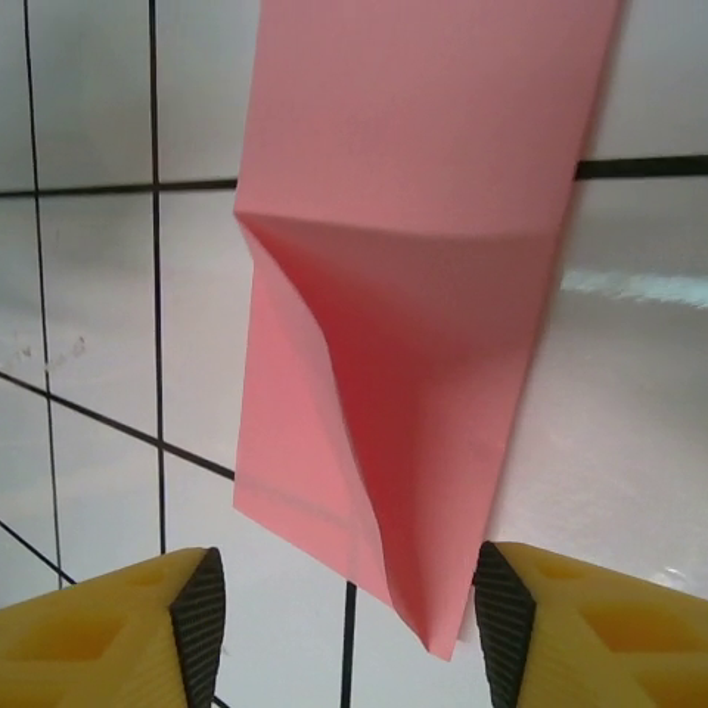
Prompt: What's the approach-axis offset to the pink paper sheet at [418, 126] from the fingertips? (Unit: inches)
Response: 3.4 inches along the approach axis.

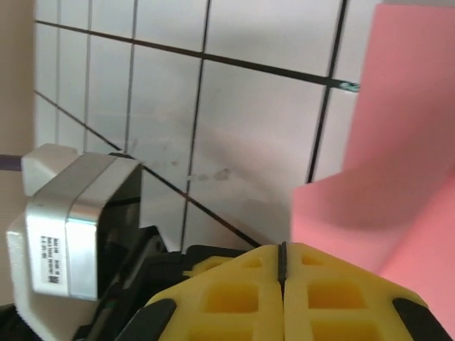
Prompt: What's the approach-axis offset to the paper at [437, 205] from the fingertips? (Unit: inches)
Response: 1.4 inches along the approach axis.

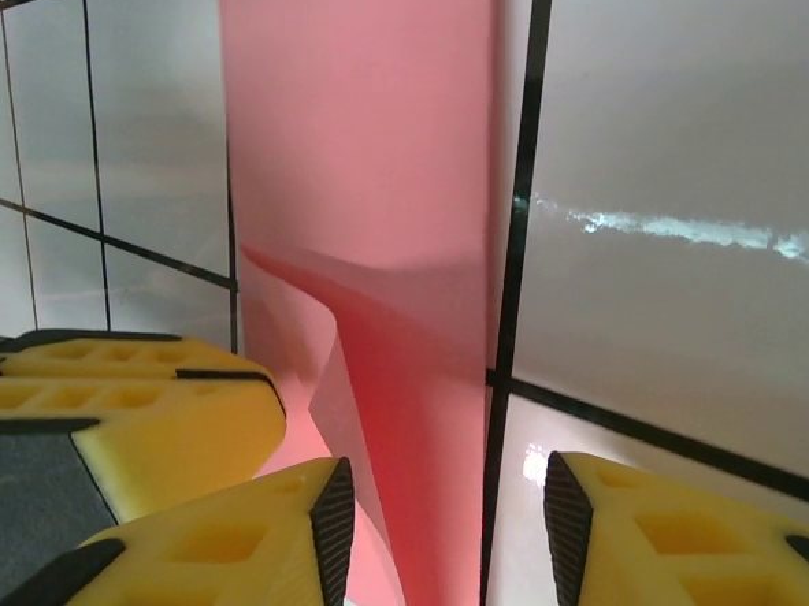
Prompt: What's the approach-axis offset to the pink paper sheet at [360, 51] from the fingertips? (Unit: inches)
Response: 2.6 inches along the approach axis.

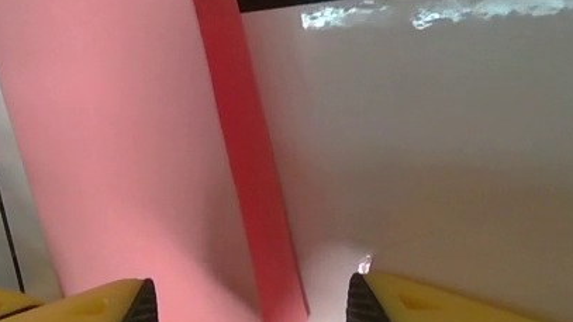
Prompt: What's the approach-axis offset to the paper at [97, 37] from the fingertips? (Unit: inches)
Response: 1.8 inches along the approach axis.

